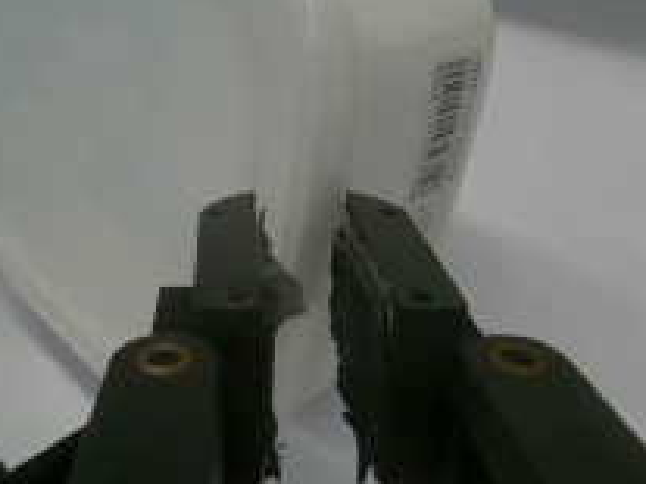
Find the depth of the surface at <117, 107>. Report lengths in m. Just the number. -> 0.152
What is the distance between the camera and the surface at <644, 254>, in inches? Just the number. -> 7.1
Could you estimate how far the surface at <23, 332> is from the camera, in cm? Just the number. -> 22.2
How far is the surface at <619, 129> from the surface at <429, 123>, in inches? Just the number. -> 3.7
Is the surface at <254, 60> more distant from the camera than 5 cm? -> yes
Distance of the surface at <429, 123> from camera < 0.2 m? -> yes
